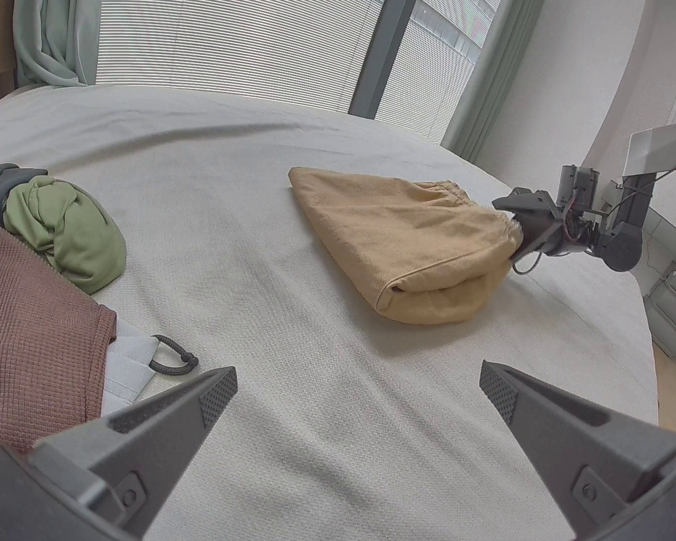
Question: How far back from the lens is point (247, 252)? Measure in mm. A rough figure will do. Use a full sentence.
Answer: The distance between the lens and point (247, 252) is 234 millimeters.

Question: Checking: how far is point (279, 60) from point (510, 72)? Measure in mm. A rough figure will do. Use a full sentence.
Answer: The distance of point (279, 60) from point (510, 72) is about 1663 millimeters.

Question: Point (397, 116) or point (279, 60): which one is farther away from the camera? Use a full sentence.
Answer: When point (397, 116) and point (279, 60) are compared by camera distance, the farther is point (397, 116).

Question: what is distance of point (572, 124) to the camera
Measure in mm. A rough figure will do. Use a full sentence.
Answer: The camera's distance to point (572, 124) comes out to 1188 millimeters.

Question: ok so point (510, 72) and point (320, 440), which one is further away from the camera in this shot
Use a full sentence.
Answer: Comparing point (320, 440) and point (510, 72), the more distant object is point (510, 72).

